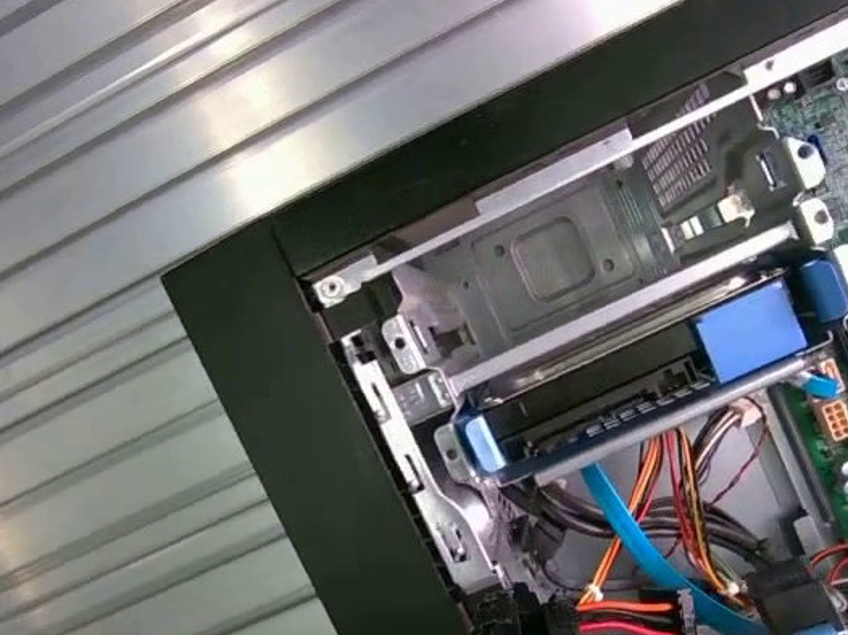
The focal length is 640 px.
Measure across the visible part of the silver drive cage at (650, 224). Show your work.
Real size: about 13.2 cm
Endpoints: (387, 346), (815, 149)
Apparent size = sqrt((815 - 387)^2 + (346 - 149)^2) = 471 px
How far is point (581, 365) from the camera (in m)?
0.190
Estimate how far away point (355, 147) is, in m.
0.340
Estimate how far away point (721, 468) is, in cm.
33.7
